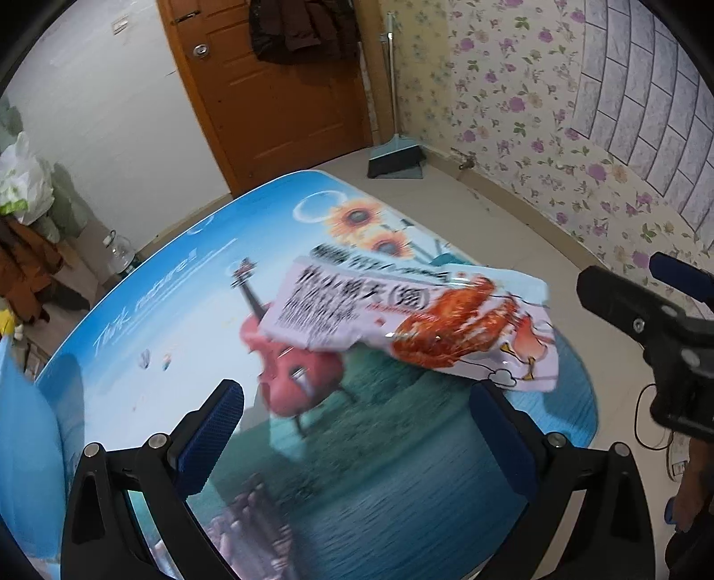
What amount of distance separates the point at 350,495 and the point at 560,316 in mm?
901

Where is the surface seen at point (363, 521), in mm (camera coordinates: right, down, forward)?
(3, 92, 88)

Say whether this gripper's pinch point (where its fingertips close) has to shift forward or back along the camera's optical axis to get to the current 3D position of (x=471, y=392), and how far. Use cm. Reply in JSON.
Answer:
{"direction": "back", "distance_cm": 2.5}

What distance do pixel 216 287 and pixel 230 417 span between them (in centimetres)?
12.6

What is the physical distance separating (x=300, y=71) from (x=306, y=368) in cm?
151.3

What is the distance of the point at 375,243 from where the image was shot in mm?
188

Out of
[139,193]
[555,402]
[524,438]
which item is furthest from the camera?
[139,193]

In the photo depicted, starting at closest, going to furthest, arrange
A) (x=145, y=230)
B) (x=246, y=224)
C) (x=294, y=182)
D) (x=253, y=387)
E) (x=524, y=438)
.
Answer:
(x=524, y=438)
(x=253, y=387)
(x=246, y=224)
(x=294, y=182)
(x=145, y=230)

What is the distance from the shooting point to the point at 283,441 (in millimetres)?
116

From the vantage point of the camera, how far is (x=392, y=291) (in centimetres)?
14.8

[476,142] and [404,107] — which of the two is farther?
[404,107]

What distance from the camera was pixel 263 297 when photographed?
0.576ft

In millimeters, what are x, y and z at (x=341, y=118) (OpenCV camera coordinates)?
(-85, -1052, 1320)

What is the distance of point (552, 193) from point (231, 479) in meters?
1.137

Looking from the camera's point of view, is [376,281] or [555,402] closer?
[555,402]

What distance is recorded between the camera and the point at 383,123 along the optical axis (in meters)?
1.316

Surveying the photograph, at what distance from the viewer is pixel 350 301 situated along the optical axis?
14.9 cm

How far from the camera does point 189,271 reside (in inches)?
8.38

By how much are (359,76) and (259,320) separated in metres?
1.623

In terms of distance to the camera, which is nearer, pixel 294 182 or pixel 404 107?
pixel 294 182

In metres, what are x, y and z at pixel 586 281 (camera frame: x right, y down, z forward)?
(0.097, -0.009, 0.085)

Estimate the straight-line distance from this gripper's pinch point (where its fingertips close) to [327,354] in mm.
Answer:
20

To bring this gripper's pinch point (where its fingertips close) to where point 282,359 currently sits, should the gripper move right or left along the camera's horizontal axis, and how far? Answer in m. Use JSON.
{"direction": "left", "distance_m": 0.040}

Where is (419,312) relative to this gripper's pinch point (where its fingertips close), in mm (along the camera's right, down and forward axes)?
(32, -30, 4)

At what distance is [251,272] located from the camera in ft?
0.636

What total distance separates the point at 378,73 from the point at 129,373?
5.092 ft

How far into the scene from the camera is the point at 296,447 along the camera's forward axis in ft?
0.372
